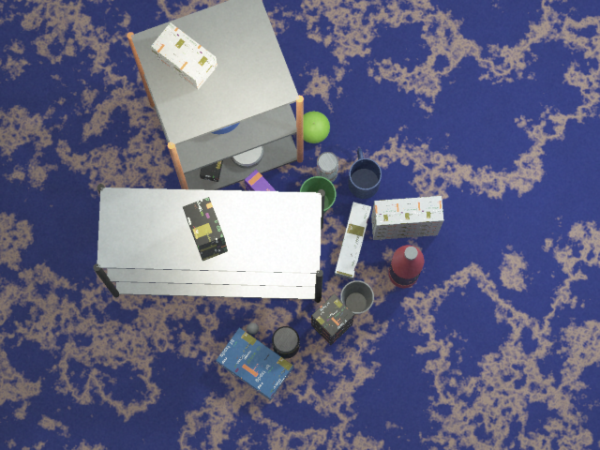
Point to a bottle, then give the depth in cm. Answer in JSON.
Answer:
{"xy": [406, 266], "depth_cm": 414.2}

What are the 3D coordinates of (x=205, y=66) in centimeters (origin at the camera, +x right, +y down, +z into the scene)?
(-20.2, -34.1, 376.3)

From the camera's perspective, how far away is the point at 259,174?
4.236m

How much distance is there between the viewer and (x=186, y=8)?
4493mm

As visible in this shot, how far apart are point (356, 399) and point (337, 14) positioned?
0.986 m

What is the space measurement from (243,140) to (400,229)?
456mm

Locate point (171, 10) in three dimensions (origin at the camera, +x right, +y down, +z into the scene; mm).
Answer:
(-330, -548, 4492)

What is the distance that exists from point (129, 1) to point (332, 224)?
77.8 centimetres

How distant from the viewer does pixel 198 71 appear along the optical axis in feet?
12.338

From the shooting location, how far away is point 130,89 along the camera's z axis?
4453mm

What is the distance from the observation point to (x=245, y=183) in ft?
14.017

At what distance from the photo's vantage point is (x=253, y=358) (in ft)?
13.986

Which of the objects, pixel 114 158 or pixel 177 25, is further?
pixel 114 158

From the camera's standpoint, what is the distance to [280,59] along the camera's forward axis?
384.4cm

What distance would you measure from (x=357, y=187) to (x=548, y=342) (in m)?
0.609

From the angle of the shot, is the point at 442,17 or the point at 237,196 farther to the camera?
the point at 442,17

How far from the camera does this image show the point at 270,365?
13.976 ft
